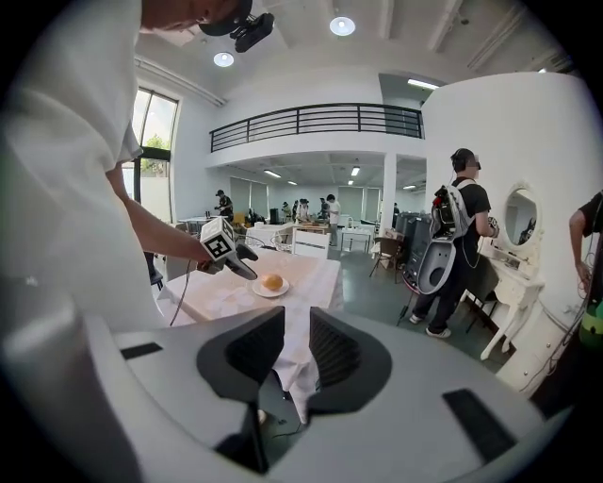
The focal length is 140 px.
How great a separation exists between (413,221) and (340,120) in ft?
9.476

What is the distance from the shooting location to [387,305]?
4.942ft

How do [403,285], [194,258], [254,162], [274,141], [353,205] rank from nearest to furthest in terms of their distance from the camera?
[194,258]
[403,285]
[274,141]
[254,162]
[353,205]

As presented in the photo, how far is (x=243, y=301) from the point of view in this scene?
48.6cm

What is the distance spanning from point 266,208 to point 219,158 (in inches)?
111.41

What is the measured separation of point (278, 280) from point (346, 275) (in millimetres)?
2048

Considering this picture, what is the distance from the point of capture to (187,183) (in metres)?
3.540

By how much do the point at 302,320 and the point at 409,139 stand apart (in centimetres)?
404.3

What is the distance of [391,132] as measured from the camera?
2.568 metres

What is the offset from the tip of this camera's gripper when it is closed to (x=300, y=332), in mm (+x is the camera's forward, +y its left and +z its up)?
(260, -4, -219)

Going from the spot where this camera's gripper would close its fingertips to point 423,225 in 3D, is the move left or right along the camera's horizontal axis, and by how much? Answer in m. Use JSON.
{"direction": "right", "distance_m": 1.729}

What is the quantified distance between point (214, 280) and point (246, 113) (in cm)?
513.6

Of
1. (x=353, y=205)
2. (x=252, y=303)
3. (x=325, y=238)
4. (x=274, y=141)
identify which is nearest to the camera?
(x=252, y=303)

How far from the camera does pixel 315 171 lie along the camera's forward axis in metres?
5.102

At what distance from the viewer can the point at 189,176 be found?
11.751 feet

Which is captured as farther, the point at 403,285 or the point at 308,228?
the point at 308,228

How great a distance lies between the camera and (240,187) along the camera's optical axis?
5.910 meters

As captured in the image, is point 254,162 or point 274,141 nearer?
point 274,141

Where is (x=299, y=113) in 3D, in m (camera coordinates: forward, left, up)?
(3.070, 0.057, 3.290)

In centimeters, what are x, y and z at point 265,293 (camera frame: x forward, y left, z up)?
(52.6, 14.1, -21.8)

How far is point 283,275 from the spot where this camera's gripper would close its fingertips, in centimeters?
61.0

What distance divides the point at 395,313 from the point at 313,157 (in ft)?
13.985

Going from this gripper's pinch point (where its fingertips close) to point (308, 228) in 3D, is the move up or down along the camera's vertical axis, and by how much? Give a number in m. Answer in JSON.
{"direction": "up", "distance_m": 0.303}

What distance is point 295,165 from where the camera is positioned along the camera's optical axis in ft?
15.205

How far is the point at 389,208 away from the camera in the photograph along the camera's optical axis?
288.7cm

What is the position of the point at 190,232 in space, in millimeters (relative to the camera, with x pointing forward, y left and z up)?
(3270, 2967, 145)

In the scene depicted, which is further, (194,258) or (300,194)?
(300,194)
